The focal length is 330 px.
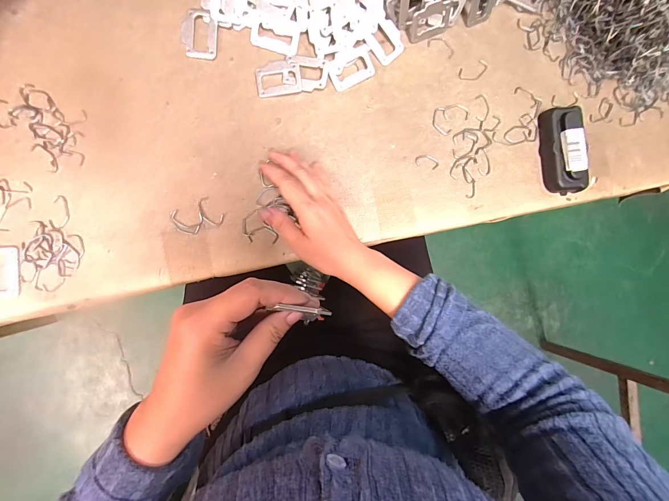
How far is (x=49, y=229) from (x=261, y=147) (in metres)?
0.237

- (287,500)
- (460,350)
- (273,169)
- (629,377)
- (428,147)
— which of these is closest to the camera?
(287,500)

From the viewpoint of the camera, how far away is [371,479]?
0.164m

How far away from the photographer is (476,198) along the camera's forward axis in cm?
40.8

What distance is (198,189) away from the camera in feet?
1.199

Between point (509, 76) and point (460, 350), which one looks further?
point (509, 76)

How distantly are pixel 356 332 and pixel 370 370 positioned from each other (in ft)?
0.277

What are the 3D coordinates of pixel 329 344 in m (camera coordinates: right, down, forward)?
(-0.007, 0.126, 0.436)

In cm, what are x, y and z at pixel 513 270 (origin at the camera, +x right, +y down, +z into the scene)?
(69.1, 7.8, 126.6)

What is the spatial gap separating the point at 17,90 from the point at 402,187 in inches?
16.77

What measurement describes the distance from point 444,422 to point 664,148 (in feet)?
1.569

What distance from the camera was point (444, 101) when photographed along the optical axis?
0.403 metres

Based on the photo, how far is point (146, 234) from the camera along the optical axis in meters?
0.356

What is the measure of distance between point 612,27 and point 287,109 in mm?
407

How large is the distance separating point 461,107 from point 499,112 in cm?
5.1

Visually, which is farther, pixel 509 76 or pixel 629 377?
pixel 629 377

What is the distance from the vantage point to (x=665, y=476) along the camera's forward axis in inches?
7.72

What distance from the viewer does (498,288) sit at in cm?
126.4

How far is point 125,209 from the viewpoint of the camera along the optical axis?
1.165 ft

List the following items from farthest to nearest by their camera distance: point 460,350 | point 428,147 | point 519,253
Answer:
point 519,253, point 428,147, point 460,350

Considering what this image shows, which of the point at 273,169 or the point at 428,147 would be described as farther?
the point at 428,147

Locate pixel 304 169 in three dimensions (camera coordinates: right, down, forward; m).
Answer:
(-0.032, -0.087, 0.354)

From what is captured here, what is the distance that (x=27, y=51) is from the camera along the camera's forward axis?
0.346 m
